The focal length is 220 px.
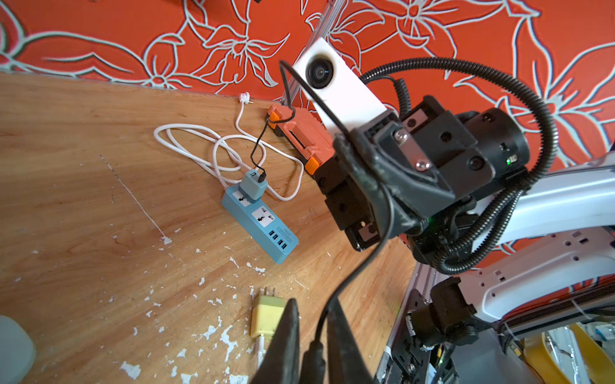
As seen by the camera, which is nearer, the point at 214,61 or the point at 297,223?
the point at 297,223

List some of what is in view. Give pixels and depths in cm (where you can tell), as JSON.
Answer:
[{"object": "teal adapter", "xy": [253, 184], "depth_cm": 37.6}, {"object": "blue power strip", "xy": [259, 219], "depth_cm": 38.8}, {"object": "thin black cable", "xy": [366, 262]}]

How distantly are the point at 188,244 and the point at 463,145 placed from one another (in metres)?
0.35

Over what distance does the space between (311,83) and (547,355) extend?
93.2 centimetres

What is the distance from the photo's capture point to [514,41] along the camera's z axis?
0.50 metres

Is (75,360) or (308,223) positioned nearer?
(75,360)

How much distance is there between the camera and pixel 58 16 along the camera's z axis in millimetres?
364

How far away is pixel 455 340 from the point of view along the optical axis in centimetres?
37.2

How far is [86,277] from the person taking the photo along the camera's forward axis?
243mm

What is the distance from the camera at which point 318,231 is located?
49.4cm

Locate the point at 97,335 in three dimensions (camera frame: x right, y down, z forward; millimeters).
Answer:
(-218, 144, 220)

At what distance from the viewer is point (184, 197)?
37.1 cm

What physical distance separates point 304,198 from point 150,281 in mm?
344

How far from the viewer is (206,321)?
0.905 feet

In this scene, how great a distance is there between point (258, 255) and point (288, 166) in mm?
277

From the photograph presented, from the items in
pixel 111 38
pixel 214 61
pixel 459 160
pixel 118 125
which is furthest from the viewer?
pixel 214 61

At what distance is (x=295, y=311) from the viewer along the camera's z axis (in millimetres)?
86

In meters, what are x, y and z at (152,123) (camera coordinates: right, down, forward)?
(-0.322, -0.119, 0.437)
